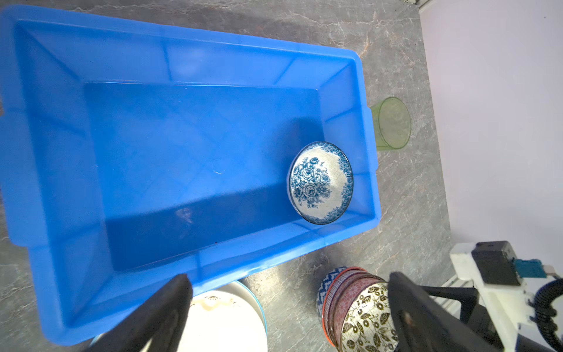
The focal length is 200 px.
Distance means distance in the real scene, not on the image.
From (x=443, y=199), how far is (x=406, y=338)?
604 mm

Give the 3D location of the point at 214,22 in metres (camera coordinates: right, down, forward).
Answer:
(-0.108, -0.213, 0.300)

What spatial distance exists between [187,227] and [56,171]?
5.42 inches

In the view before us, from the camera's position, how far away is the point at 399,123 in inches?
13.19

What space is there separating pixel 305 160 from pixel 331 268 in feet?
0.663

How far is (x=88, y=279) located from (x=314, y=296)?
1.035ft

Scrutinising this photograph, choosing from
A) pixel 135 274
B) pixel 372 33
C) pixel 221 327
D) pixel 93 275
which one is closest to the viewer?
pixel 93 275

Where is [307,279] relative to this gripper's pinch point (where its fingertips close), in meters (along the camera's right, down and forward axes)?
(0.041, 0.126, 0.260)

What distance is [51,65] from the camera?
184 millimetres

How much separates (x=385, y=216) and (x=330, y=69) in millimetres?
318

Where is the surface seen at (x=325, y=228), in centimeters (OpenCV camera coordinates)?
(5.7, 7.4, 28.2)

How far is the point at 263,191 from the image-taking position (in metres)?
0.319

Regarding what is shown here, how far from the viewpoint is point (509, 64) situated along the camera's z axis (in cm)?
43.2

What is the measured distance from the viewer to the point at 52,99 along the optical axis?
0.599ft

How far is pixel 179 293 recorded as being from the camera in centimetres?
8.7

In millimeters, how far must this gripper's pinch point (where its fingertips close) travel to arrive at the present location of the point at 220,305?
211

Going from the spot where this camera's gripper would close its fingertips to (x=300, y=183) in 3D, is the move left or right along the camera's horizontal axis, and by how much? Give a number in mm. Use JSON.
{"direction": "right", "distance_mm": 26}

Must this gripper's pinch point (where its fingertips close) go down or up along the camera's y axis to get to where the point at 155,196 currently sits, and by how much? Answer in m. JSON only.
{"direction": "up", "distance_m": 0.022}

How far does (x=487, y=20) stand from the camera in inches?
17.75

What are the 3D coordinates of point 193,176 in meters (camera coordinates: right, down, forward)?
(-0.129, 0.005, 0.276)

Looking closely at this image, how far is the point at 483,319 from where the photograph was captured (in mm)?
218

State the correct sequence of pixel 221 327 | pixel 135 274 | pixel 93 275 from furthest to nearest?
pixel 221 327 → pixel 135 274 → pixel 93 275

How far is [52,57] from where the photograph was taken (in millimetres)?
184

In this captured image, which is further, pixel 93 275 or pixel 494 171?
pixel 494 171

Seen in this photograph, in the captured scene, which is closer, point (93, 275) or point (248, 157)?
point (93, 275)

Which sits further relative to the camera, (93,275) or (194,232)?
(194,232)

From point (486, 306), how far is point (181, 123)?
40.8 cm
